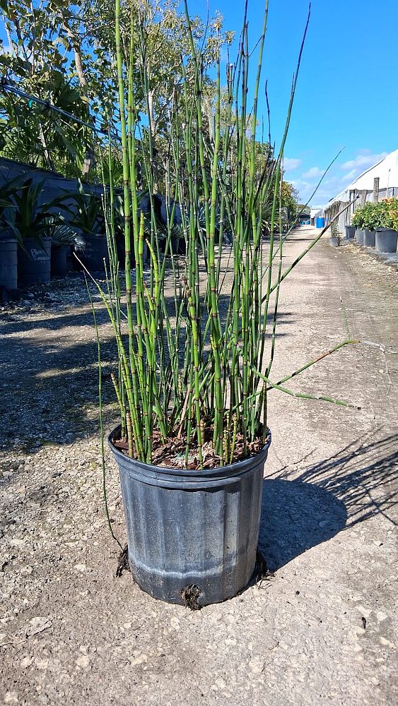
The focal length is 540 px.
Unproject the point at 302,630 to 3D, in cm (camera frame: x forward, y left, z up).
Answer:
(113, -21, -57)

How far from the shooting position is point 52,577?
1.29 metres

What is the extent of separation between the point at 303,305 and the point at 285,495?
350cm

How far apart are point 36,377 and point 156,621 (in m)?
1.75

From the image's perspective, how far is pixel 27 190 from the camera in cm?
500

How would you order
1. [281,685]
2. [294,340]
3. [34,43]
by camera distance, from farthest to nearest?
[34,43] → [294,340] → [281,685]

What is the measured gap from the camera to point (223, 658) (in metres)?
1.06

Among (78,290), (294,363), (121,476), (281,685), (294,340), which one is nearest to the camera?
(281,685)

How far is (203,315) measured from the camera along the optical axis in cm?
516

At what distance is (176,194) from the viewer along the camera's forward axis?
1.29 metres

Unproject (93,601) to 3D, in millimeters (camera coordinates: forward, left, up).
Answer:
(1215, 235, -556)

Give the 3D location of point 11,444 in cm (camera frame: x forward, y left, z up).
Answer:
(195, 67, -33)

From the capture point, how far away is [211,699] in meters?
0.97

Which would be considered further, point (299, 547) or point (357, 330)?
point (357, 330)

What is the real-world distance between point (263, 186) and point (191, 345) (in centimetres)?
37

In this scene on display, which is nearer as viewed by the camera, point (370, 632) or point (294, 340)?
point (370, 632)

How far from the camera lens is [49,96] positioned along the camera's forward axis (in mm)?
6742

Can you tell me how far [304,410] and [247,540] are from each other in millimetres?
1201

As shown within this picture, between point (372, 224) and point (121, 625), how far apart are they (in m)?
10.8

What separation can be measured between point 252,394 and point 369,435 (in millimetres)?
1015

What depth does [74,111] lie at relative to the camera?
6898 millimetres

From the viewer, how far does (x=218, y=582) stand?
3.92 ft

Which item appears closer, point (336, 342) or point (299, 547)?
point (299, 547)
